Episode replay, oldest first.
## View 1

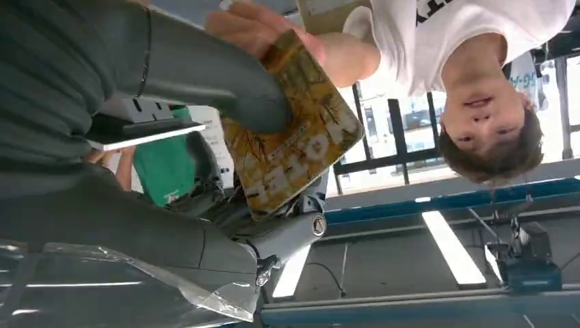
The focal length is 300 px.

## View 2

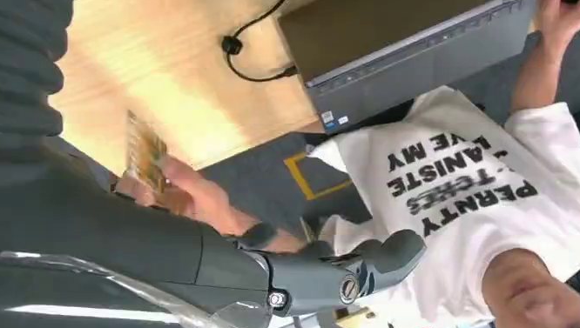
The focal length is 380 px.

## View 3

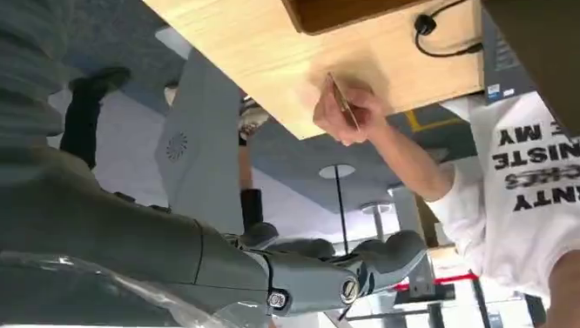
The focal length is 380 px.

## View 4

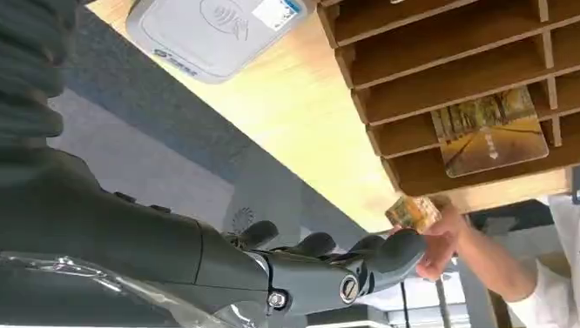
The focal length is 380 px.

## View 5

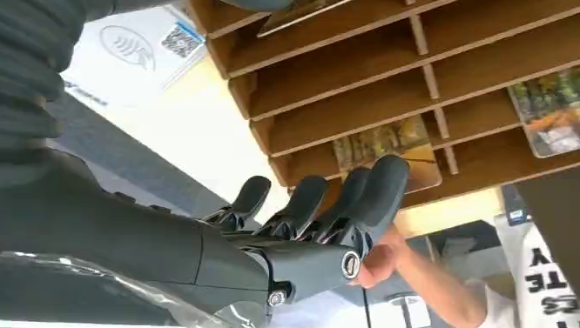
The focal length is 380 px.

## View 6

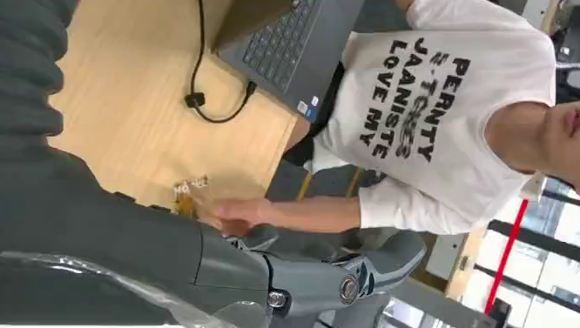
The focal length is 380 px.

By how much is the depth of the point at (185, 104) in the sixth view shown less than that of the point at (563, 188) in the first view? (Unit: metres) 2.45
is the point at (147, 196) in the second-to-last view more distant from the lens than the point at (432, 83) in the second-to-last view Yes
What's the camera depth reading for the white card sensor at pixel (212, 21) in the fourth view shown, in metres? 0.26
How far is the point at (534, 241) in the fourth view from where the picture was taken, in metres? 2.75
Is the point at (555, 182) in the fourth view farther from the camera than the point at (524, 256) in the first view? No
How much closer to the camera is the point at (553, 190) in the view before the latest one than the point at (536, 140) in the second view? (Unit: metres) 0.33
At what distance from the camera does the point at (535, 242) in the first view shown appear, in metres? 1.59
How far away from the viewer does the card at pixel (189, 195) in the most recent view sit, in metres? 0.52
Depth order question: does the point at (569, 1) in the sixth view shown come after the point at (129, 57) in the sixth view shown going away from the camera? Yes
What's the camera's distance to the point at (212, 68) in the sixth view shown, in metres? 0.49
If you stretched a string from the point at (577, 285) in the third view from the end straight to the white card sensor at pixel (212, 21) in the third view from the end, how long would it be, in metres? 0.85
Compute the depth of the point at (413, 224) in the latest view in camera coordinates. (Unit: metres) 0.73
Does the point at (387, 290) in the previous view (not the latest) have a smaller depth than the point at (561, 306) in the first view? No
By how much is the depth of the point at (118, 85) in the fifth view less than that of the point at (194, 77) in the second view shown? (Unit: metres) 0.20
